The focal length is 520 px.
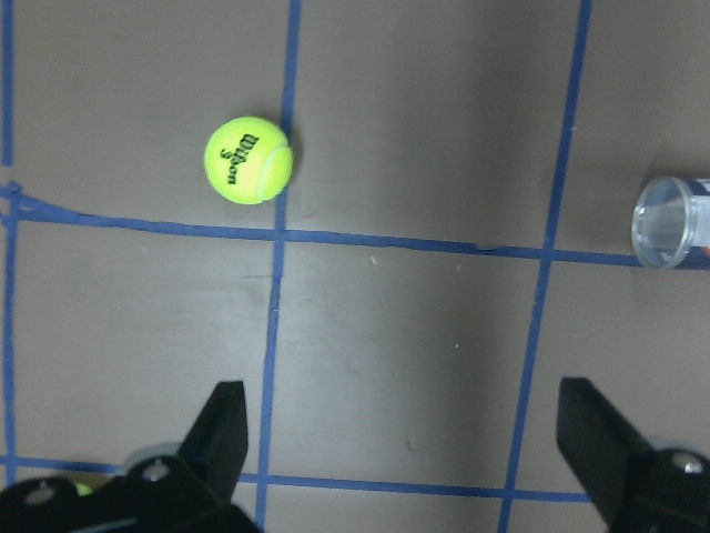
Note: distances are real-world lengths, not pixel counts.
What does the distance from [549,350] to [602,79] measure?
24.1 centimetres

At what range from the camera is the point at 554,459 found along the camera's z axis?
501 mm

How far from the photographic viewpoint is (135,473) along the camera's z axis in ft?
0.318

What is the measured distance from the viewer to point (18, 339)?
47.0 cm

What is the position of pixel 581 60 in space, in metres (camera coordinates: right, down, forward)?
(0.182, -0.170, 0.433)

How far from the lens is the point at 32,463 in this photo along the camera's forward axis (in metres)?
0.492

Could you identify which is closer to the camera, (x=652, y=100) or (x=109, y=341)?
(x=652, y=100)

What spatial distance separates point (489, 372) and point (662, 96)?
0.928ft

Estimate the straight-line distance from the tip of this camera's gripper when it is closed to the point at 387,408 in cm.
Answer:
34.3

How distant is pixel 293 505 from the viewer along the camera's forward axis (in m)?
0.505

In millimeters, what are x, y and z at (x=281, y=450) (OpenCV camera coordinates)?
(-79, 177, 494)

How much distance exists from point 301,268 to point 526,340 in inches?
8.53

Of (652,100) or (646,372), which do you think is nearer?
(652,100)

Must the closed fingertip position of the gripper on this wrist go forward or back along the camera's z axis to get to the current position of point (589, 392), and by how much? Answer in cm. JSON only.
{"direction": "back", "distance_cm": 2.7}

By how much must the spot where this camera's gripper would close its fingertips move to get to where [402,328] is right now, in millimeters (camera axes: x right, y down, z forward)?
(23, 19, 315)

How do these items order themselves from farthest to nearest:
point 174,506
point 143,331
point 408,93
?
point 143,331, point 408,93, point 174,506

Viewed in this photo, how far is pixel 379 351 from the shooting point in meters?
0.478

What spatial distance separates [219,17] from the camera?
423mm

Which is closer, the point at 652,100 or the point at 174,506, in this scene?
the point at 174,506

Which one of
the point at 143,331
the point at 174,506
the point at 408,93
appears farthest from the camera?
the point at 143,331

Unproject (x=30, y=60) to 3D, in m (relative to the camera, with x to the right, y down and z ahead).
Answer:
(-0.276, -0.169, 0.426)

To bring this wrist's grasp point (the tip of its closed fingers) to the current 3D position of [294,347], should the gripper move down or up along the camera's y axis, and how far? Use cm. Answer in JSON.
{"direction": "down", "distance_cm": 3.7}

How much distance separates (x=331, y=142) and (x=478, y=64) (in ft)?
0.455

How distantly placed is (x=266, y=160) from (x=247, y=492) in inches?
12.70

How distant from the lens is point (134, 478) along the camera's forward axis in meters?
0.096

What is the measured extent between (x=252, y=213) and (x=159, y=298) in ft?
0.376

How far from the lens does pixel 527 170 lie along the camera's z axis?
1.473ft
